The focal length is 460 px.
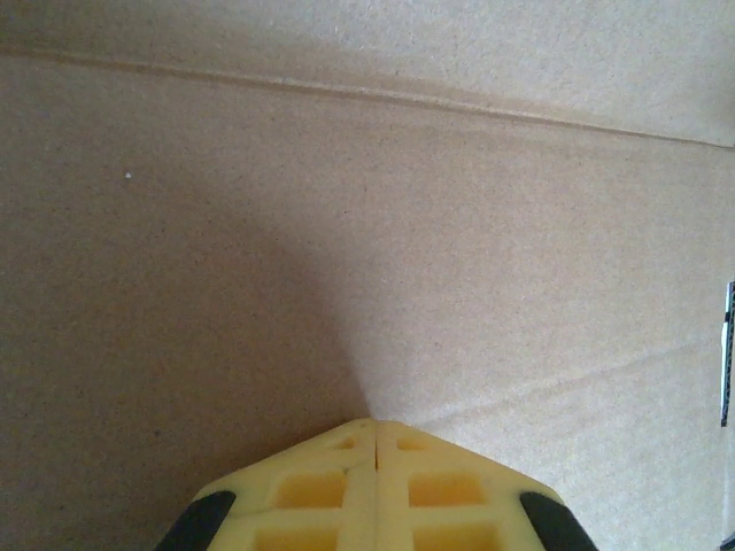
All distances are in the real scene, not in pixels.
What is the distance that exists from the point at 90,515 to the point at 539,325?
0.103 m

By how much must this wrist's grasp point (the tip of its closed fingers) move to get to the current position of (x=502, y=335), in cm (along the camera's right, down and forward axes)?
(3.2, -2.0, 1.8)

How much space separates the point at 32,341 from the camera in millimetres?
65

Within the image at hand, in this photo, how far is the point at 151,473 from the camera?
74 millimetres

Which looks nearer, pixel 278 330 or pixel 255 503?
pixel 255 503

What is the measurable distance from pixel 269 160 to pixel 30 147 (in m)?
0.034

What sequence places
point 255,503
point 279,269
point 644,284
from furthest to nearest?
point 644,284 → point 279,269 → point 255,503

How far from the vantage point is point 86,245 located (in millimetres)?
67

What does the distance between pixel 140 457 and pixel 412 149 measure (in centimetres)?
7.5

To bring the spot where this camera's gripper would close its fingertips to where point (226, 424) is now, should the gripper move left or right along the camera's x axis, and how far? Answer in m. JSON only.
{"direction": "left", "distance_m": 0.026}

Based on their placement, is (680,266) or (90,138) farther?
(680,266)

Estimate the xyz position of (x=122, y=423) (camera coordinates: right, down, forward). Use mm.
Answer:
(-38, 23, 71)

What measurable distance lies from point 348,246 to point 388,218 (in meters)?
0.011

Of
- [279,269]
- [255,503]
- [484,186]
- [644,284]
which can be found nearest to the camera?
[255,503]

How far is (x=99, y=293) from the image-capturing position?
68 millimetres

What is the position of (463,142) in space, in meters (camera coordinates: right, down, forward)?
(0.022, -0.030, 0.101)

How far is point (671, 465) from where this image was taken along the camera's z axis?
158mm

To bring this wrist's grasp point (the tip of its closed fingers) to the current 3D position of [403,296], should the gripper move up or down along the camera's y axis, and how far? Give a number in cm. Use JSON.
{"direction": "up", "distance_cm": 3.0}

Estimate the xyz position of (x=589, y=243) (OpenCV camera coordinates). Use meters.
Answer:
(0.063, -0.010, 0.126)

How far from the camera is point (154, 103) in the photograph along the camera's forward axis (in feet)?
0.227

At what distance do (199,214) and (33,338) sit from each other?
30 mm

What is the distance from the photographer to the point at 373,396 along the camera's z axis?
9.5 centimetres

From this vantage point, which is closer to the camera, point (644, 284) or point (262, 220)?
point (262, 220)

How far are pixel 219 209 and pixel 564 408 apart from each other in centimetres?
10.6

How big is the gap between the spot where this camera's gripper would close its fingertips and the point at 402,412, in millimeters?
10

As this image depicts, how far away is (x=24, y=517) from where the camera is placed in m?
0.067

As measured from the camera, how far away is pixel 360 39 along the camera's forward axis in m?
0.085
